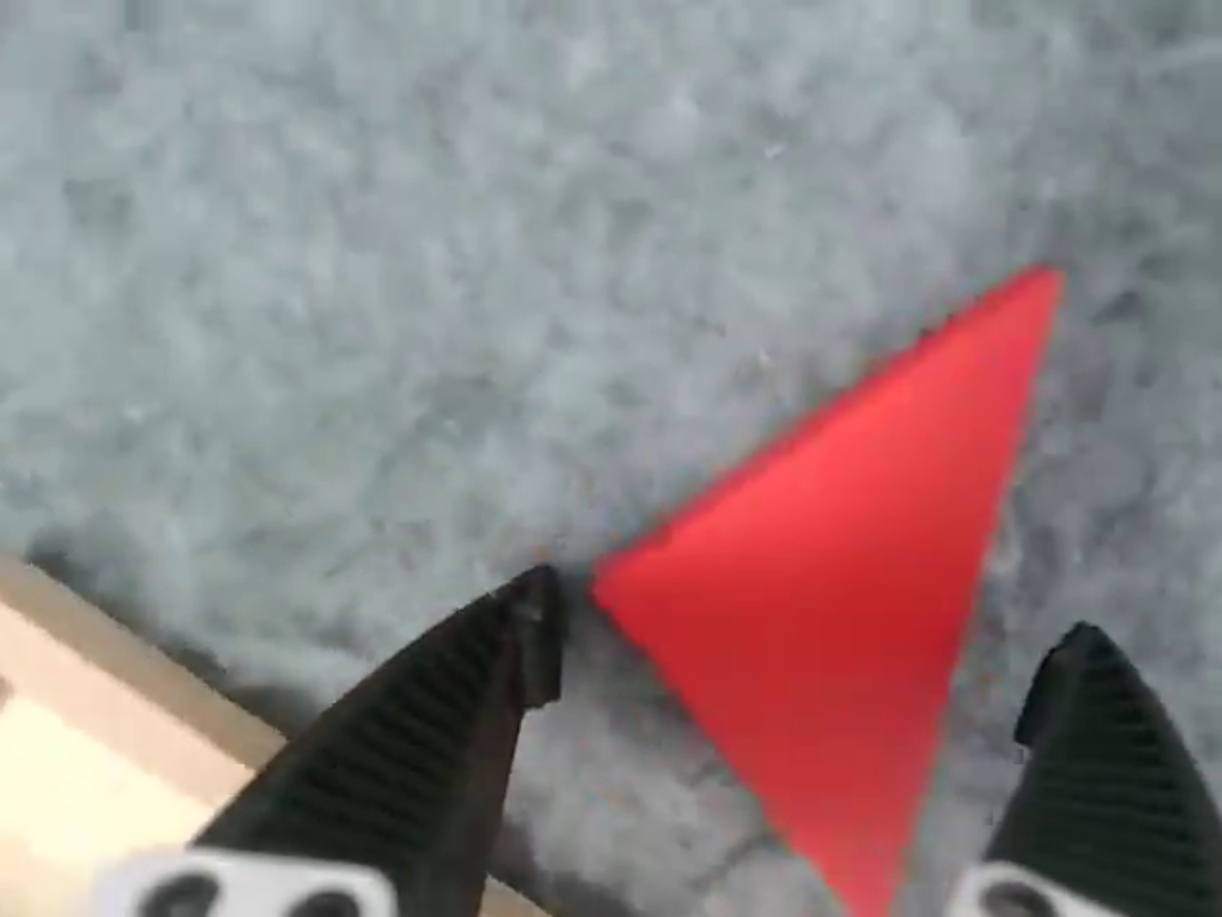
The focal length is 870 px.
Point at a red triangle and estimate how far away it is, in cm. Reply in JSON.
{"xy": [799, 602], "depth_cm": 11.4}
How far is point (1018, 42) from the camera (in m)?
0.10
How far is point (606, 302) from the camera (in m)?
0.11
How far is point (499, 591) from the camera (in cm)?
11.3
